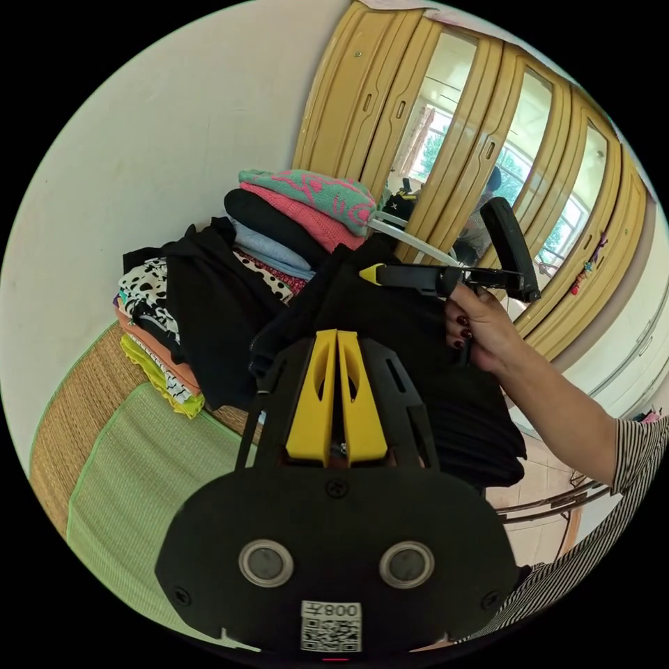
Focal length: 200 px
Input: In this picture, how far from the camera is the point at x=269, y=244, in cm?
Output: about 47.7 cm
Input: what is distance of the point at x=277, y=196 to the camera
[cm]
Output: about 42.7 cm
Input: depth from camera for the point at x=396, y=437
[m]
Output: about 0.066 m
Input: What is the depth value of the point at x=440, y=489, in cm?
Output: about 4.4 cm
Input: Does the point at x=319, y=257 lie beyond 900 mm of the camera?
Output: no
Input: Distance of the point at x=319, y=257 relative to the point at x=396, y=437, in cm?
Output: about 49.2 cm
